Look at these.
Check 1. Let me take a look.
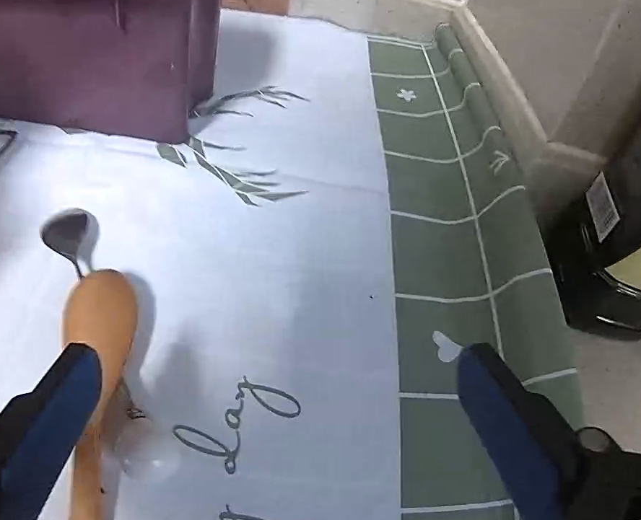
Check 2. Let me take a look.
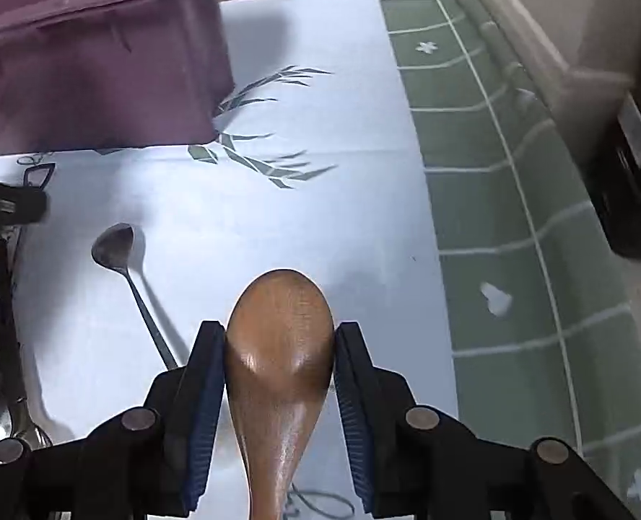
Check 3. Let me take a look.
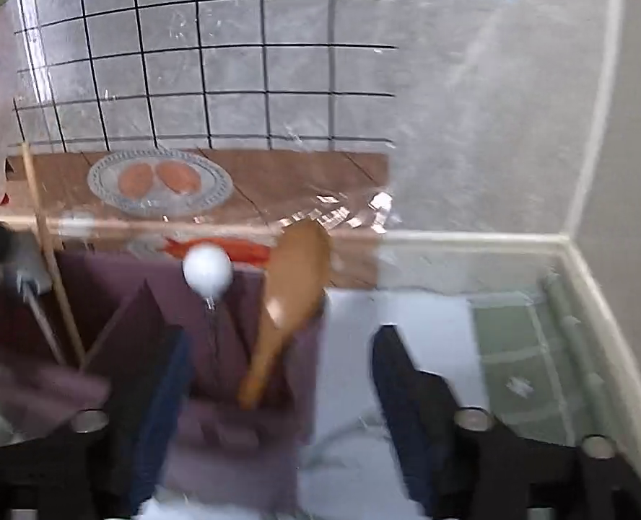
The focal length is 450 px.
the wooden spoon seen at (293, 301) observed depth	18.9 cm
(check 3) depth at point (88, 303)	22.7 cm
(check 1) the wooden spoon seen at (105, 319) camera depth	14.9 cm
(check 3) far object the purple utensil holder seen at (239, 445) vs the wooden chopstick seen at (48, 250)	the wooden chopstick
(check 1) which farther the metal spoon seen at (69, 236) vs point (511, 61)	point (511, 61)
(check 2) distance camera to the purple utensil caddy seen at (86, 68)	19.4 cm
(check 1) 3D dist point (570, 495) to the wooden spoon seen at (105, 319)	15.2 cm
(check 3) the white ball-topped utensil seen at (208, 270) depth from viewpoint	18.9 cm
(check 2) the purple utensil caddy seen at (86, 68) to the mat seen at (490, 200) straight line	22.0 cm
